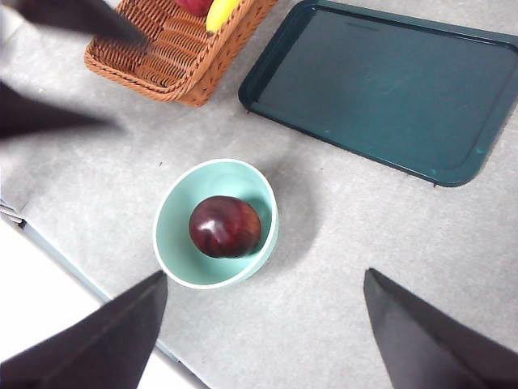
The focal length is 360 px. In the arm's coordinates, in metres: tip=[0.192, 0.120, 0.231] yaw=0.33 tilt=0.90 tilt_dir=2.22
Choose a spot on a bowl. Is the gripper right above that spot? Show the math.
Bowl: at (174, 218)
Spot straight below the gripper: (359, 340)
Error right in the image: about -0.154 m
Error up in the image: about 0.107 m
Image right, in the arm's axes = (cos(yaw), sin(yaw)) = (cos(0.33), sin(0.33)) = (0.946, 0.324)
Image up, in the arm's axes = (-sin(yaw), cos(yaw)) = (-0.324, 0.946)
Move = error right * image right + error up * image up = -0.154 * (0.946, 0.324) + 0.107 * (-0.324, 0.946) = (-0.180, 0.051) m
Target = tip + move = (0.192, 0.120) + (-0.180, 0.051) = (0.012, 0.171) m
Distance to move = sqrt((-0.180)^2 + 0.051^2) = 0.187 m
Lined up (within 0.02 m)? 0.187 >= 0.02, so no
